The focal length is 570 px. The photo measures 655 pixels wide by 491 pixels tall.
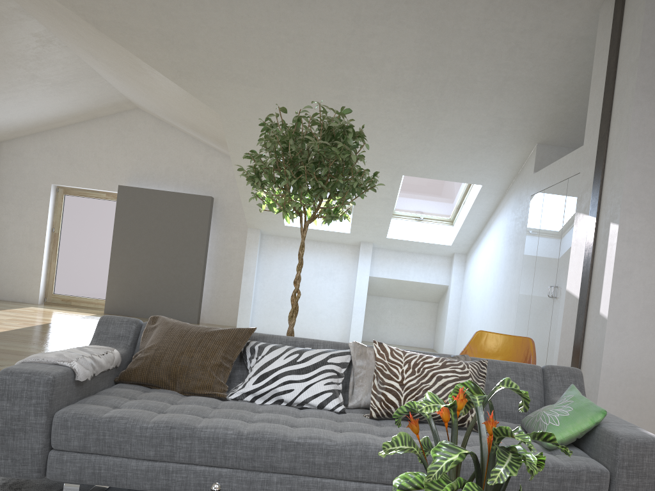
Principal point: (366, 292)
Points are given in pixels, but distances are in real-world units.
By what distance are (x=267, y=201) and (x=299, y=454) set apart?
5.31 feet

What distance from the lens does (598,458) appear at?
229cm

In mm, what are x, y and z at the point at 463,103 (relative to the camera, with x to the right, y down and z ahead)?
(1020, -2000, 5995)

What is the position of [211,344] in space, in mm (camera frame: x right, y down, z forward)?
(-734, 244, 2680)

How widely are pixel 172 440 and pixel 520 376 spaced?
174 centimetres

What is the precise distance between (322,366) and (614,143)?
9.62 feet

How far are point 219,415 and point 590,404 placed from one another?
5.08 ft

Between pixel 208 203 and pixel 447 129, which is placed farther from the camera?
pixel 208 203

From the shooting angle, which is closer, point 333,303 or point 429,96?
point 429,96

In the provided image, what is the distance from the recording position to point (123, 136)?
10.1 metres

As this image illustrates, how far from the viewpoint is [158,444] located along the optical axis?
2.08 meters

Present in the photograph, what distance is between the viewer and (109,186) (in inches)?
399

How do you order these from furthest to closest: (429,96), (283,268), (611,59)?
(283,268), (429,96), (611,59)

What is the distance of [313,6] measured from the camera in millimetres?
5007

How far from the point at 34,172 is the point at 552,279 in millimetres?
9156

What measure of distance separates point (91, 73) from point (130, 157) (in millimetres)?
1927

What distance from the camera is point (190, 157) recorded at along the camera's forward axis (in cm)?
1018

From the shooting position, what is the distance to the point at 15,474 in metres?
2.07

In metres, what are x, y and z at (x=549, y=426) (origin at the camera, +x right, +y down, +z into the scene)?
(0.78, 0.57, 2.42)

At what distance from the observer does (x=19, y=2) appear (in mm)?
6257

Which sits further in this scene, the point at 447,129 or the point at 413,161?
the point at 413,161

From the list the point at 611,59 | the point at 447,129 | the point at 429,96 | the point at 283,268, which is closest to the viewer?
the point at 611,59

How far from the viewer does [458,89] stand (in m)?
5.81
